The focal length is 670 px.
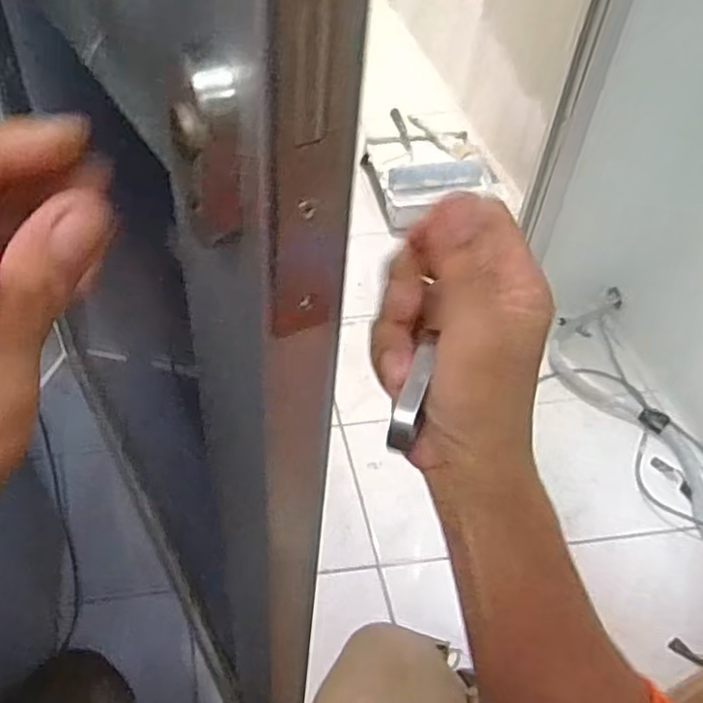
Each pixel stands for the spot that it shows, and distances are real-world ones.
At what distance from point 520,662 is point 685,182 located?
1171 mm

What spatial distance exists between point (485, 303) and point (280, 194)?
0.12m

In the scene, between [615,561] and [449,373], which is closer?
[449,373]

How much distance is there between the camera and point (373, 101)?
6.362ft

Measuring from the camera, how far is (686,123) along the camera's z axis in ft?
4.23

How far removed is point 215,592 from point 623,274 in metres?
1.00

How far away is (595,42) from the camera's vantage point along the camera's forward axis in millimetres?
1198

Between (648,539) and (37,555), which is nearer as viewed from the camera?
(37,555)

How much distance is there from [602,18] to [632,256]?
17.22 inches

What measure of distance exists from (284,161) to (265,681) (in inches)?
32.61

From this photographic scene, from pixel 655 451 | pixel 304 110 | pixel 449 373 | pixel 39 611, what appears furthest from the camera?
pixel 655 451

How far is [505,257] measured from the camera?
12.54 inches

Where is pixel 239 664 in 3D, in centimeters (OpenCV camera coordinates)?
(-15.6, 43.6, 86.9)

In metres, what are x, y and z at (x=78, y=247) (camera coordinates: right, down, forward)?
(-0.084, -0.031, 0.200)

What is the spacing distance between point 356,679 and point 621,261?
3.538 ft

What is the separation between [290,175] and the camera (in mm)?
206

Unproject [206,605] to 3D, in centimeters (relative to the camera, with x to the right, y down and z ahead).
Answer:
(-21.2, 37.0, 91.2)

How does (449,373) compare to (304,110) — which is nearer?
(304,110)

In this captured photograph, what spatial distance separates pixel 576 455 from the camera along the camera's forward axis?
126.6cm

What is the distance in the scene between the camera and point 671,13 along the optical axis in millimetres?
1298

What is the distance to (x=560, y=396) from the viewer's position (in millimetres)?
1352

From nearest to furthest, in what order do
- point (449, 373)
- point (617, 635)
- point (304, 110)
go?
point (304, 110) < point (449, 373) < point (617, 635)

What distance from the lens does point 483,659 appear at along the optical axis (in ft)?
1.09
